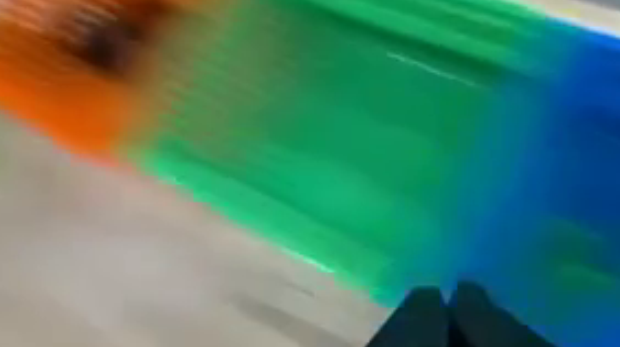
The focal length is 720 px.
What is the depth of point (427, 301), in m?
0.099
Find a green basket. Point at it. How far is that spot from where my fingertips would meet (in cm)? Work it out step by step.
Where the fingertips would meet: at (452, 318), depth ≈ 10.9 cm
Green basket: at (341, 75), depth ≈ 33.6 cm
Ahead = object depth - fingertip depth = 33.6 - 10.9 = 22.7 cm
Right of the fingertips ≈ -3.0 cm
Down from the fingertips ≈ -7.5 cm
Total distance = √(ahead² + right² + down²) = √(22.7² + (-3.0)² + (-7.5)²) = 24.1 cm
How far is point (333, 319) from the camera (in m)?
0.303
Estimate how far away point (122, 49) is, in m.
0.390
